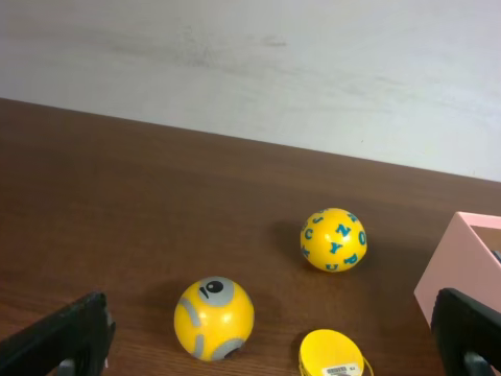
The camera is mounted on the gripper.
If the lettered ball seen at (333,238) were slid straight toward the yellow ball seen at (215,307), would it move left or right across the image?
left
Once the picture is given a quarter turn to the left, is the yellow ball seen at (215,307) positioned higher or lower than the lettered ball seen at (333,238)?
lower
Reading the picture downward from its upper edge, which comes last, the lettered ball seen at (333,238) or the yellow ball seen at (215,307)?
the yellow ball
